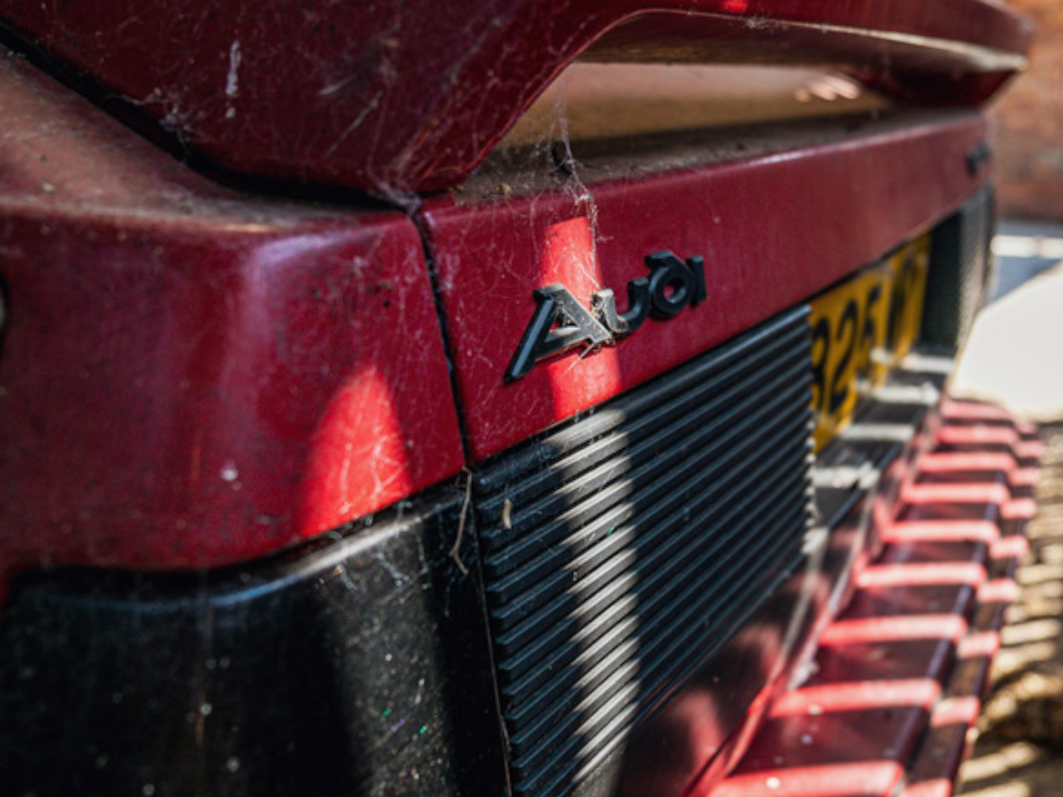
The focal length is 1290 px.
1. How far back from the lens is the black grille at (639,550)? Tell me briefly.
68.9 cm from the camera.
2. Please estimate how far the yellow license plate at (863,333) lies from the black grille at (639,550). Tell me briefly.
Straight line: 44.5 cm.
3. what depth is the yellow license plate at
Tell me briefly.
107.6 cm from the camera.
